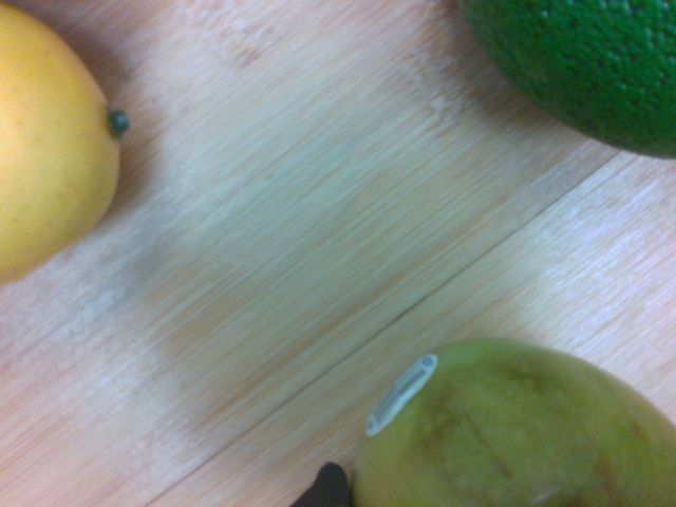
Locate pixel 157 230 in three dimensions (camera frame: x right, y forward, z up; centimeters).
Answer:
(-4.2, 14.8, 0.4)

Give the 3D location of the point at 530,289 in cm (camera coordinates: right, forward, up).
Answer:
(4.7, 15.7, -1.0)

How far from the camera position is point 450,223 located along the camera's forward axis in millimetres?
153

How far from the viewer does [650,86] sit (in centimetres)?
10.2

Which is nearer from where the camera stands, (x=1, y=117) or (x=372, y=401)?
(x=1, y=117)

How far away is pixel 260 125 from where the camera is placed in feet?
0.48

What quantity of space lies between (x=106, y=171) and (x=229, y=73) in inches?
1.57

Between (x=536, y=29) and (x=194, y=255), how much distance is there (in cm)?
8.8

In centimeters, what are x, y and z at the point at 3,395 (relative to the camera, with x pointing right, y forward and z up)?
(-7.8, 15.0, -3.4)

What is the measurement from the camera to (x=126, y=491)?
6.12 inches

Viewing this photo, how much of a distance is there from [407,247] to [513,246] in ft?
0.09

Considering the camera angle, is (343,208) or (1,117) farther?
(343,208)

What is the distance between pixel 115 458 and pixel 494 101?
123mm

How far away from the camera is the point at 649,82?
10.1cm

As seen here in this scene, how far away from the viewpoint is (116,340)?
0.495ft

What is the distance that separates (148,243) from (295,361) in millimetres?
44

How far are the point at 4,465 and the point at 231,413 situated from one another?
2.12 inches

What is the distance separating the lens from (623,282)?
0.16 m

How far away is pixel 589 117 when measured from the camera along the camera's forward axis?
0.11 metres

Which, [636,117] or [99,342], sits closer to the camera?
[636,117]

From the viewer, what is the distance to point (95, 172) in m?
0.12
